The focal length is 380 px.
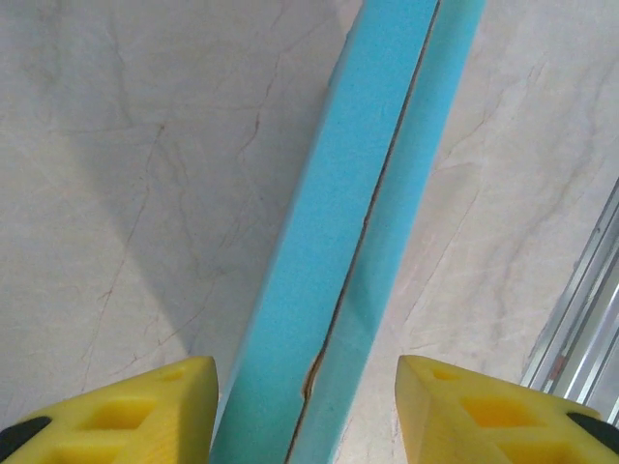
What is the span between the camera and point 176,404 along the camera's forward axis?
6.7 centimetres

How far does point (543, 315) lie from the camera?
0.260 m

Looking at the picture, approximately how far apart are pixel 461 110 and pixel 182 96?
17.9 centimetres

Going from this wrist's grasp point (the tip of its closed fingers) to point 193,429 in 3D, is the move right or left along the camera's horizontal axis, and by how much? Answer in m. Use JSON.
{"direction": "left", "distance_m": 0.023}

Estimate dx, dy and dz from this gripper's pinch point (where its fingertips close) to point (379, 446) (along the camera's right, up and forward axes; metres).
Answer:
(0.046, -0.097, 0.141)

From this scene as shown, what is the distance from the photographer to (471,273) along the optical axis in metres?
0.250

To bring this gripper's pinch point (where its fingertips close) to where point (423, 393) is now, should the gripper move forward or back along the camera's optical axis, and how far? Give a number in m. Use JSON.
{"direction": "back", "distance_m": 0.018}

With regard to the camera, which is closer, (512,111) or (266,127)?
(266,127)

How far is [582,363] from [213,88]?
1.003 ft

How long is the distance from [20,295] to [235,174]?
0.131m

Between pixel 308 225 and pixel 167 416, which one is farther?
pixel 308 225

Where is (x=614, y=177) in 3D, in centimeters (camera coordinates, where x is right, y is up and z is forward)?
(22.7, 4.1, 27.5)

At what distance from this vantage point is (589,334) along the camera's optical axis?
26.5 cm

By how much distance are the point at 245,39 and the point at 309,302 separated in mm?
188

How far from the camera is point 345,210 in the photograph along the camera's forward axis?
3.92 inches

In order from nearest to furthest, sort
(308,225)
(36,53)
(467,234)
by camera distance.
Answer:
(308,225) → (36,53) → (467,234)

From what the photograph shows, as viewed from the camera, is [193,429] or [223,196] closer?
[193,429]

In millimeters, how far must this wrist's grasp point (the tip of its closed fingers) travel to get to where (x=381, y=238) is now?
40

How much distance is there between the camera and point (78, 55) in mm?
207

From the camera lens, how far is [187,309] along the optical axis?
21.4 centimetres

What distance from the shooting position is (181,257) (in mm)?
215

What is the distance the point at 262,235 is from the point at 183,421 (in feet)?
0.520

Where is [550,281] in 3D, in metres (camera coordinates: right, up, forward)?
(0.172, -0.034, 0.262)

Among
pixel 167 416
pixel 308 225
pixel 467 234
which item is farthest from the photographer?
pixel 467 234

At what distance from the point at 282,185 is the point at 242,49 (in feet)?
0.275

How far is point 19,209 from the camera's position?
0.654ft

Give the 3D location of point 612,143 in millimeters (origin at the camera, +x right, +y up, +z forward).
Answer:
(226, 66, 275)
